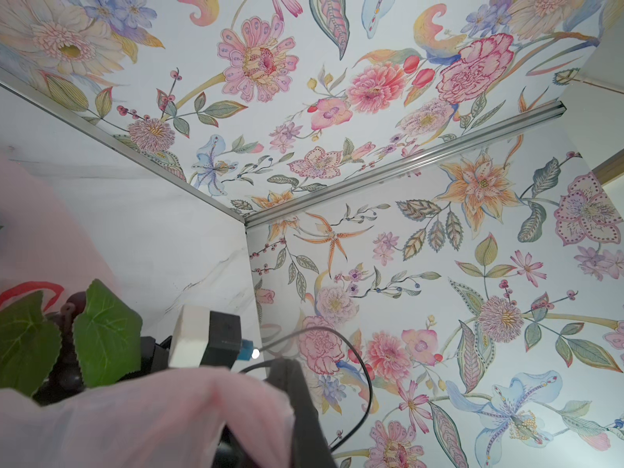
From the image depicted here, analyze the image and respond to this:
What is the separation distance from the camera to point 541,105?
0.762 m

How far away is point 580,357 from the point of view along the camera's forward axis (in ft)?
2.151

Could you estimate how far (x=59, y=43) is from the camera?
12.47 inches

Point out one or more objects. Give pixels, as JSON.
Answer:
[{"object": "pink film", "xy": [158, 414]}]

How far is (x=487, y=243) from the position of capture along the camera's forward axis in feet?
2.472

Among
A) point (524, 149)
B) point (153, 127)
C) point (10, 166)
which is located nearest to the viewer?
point (10, 166)

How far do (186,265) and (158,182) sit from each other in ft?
0.577

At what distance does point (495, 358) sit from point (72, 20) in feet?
3.287

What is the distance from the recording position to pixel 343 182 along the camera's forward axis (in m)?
0.873

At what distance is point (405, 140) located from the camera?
75.7 centimetres

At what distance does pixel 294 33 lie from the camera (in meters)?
0.411

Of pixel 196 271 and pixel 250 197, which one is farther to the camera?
pixel 250 197

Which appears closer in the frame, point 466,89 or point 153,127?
point 153,127

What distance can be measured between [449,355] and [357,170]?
53.4 centimetres

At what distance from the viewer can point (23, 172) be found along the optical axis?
0.292 meters

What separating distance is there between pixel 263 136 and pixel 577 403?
2.906 ft

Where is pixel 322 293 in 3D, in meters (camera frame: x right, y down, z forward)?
(0.029, 0.174, 0.835)

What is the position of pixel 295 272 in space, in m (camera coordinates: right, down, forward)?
(-0.060, 0.119, 0.874)
